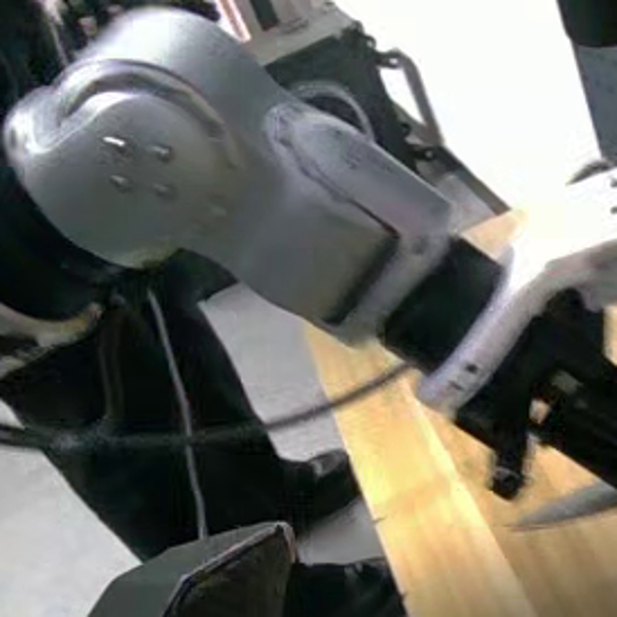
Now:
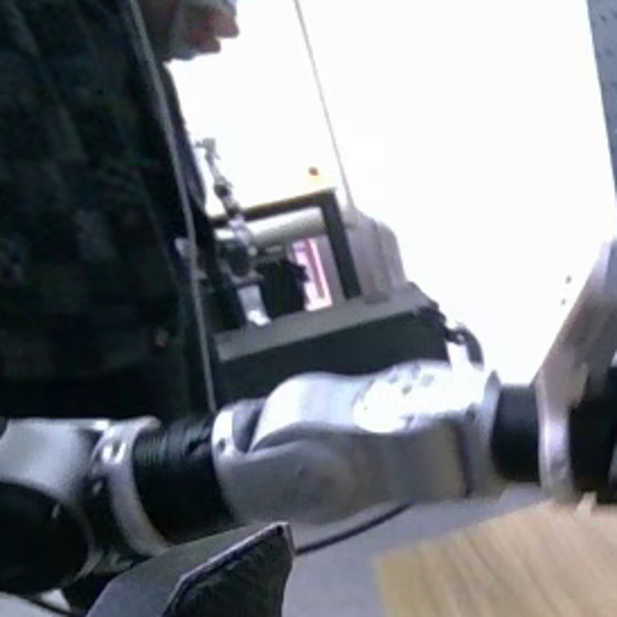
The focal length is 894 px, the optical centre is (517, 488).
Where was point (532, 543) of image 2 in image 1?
hidden
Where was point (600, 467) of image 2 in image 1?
moved
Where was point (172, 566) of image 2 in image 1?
on the gripper
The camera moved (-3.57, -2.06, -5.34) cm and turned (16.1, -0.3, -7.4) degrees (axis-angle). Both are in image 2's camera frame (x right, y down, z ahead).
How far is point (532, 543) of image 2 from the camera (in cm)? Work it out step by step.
Same point in image 1: hidden, so can't triangulate
Depth ≈ 74.7 cm
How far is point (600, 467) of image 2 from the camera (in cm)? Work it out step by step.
Same point in image 1: it moved, so can't triangulate
Depth ≈ 40.2 cm
